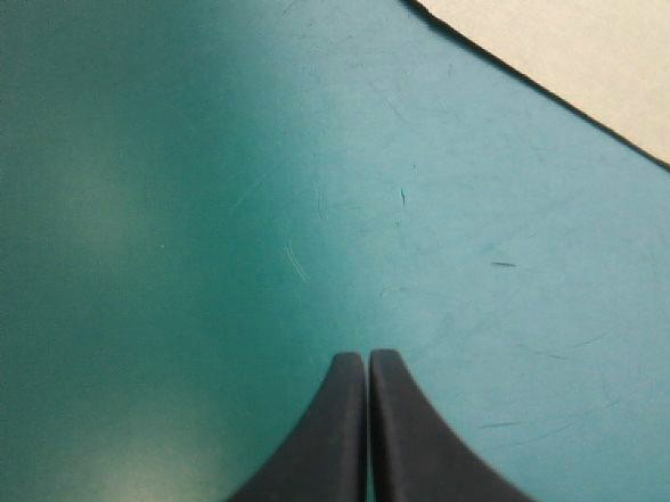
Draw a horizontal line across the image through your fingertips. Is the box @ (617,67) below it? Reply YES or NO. NO
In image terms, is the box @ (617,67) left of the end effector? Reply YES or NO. NO
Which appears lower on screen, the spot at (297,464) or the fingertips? the spot at (297,464)
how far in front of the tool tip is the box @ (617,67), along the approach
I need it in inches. 6.7 in
